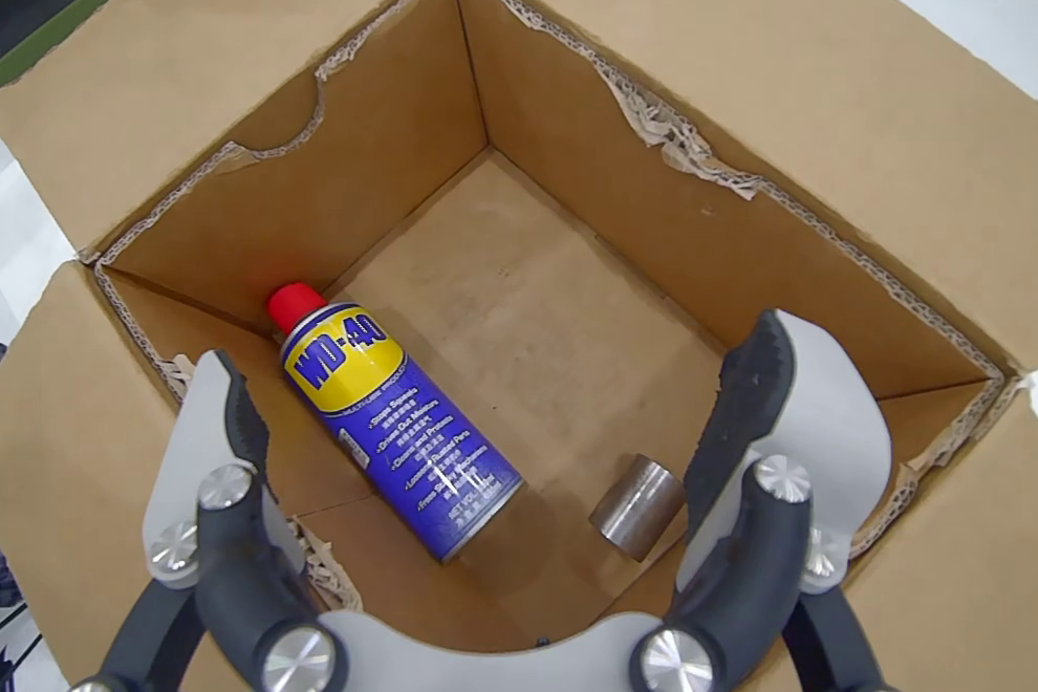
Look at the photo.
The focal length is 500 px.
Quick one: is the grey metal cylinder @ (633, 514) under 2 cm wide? nope
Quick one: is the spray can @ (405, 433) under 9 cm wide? yep
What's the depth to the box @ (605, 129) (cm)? 24.7 cm
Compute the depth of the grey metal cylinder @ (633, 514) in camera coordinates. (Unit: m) 0.279 m
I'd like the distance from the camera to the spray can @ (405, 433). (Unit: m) 0.272 m
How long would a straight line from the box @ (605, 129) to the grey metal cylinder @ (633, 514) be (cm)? 20.7 cm
